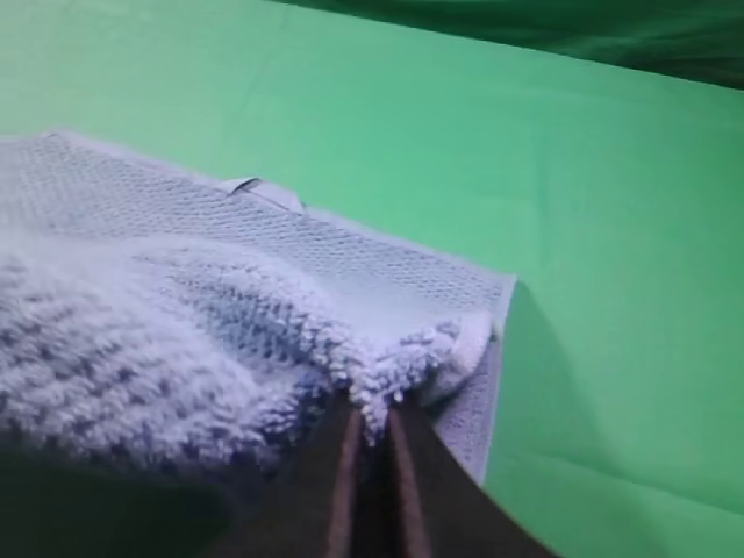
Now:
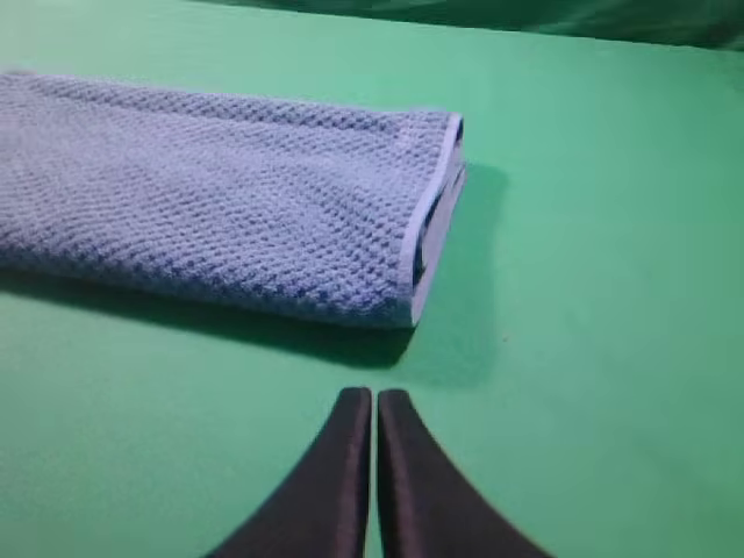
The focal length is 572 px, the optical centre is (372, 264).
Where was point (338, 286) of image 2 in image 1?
out of view
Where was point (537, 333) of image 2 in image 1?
out of view
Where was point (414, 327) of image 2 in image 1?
out of view
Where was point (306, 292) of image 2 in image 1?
out of view
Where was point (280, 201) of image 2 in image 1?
hidden
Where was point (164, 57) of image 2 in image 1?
[153, 121]
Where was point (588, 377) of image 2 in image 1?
out of view
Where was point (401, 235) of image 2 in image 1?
out of view
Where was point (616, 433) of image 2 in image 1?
out of view
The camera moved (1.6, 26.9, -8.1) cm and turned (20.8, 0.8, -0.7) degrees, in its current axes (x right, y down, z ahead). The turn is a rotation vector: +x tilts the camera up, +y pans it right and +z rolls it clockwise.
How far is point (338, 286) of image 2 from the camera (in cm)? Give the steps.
Same point in image 1: out of view, so can't triangulate
Depth by eye ≈ 28.7 cm
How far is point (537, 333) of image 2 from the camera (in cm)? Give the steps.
Same point in image 1: out of view, so can't triangulate
Depth by eye ≈ 29.7 cm
